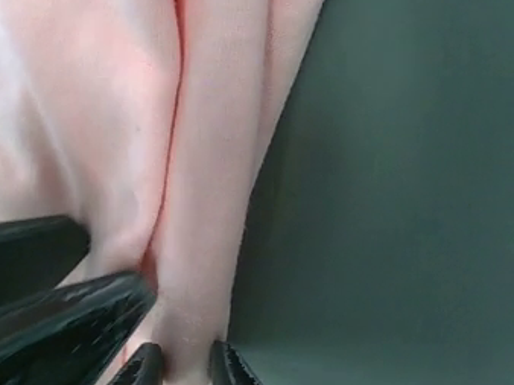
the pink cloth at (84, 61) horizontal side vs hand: left
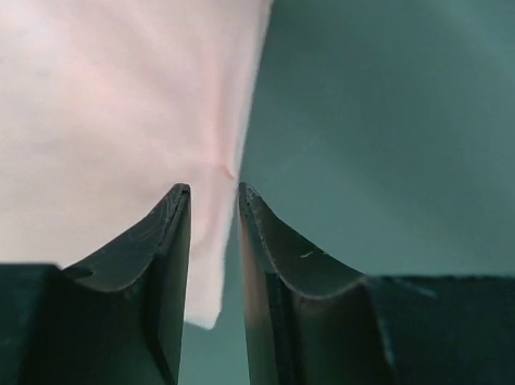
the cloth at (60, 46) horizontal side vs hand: left
